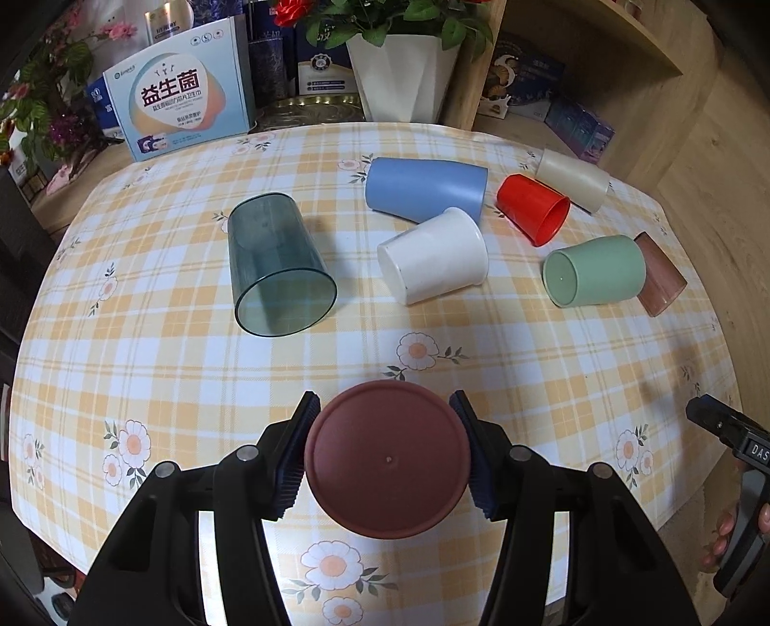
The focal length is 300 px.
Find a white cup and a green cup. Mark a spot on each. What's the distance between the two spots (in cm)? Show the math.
White cup: pixel (442, 255), depth ≈ 19.9 cm
Green cup: pixel (602, 270), depth ≈ 21.2 cm
Gap across the image ≈ 15.8 cm
Depth gap = 21.2 − 19.9 = 1.3 cm
Straight-line distance = √(gap across the image² + depth gap²) = √(15.8² + 1.3²) = 15.9 cm
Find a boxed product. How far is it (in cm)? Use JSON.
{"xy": [204, 105], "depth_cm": 34.1}
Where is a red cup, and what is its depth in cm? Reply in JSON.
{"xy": [535, 207], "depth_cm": 25.4}
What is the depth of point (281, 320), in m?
0.210
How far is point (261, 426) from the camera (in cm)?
18.1
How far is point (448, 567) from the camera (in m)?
0.144
